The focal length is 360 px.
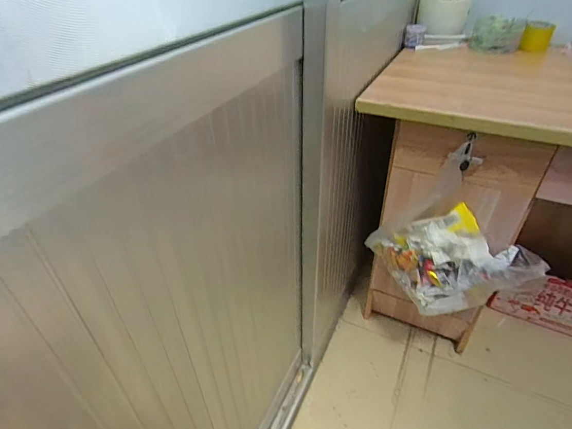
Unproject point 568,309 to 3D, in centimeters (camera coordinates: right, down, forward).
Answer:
(83.1, 28.0, 107.2)

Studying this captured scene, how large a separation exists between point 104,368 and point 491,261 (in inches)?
29.19

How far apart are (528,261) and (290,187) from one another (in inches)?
20.40

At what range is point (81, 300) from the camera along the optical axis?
291 mm

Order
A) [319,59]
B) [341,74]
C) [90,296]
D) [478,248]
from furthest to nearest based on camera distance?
[478,248] > [341,74] > [319,59] > [90,296]

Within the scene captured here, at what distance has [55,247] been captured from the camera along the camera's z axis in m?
0.257

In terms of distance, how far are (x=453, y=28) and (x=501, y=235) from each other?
60.0 cm

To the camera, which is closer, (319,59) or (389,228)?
(319,59)

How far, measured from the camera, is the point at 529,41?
0.915 meters

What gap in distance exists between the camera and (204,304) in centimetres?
78.6

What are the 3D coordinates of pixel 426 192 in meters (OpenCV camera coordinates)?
(0.305, -0.047, 0.789)

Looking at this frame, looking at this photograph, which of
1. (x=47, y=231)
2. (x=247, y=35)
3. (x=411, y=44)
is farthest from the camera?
(x=411, y=44)

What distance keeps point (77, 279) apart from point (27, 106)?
13.2 centimetres

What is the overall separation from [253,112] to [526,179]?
21.17 inches

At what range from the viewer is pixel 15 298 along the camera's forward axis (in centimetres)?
23.9

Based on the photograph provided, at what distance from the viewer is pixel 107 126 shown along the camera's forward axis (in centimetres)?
26.5

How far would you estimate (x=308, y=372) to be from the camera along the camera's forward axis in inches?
40.22

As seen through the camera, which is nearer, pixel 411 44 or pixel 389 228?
pixel 389 228

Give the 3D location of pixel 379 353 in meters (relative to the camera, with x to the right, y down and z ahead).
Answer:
(0.275, 0.408, 1.072)

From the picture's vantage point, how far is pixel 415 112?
0.699m

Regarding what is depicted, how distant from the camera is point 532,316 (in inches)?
45.17

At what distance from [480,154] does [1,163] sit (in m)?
0.763

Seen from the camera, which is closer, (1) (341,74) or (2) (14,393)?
(2) (14,393)
